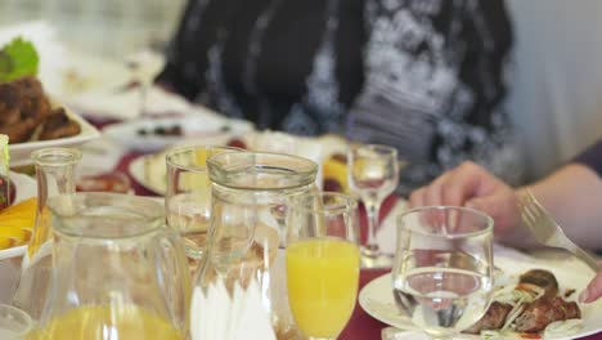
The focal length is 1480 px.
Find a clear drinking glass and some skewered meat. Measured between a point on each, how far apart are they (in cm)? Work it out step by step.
Clear drinking glass: at (41, 235), depth ≈ 142.1 cm
Skewered meat: at (533, 309), depth ≈ 157.0 cm
Gap in the image plane ≈ 50.2 cm
Depth gap = 157.0 - 142.1 = 14.9 cm
Total distance = √(gap in the image plane² + depth gap²) = √(50.2² + 14.9²) = 52.4 cm
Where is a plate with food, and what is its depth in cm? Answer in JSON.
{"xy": [175, 130], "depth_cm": 245.0}
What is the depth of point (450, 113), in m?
3.015
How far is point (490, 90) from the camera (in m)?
3.058
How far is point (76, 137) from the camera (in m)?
1.743
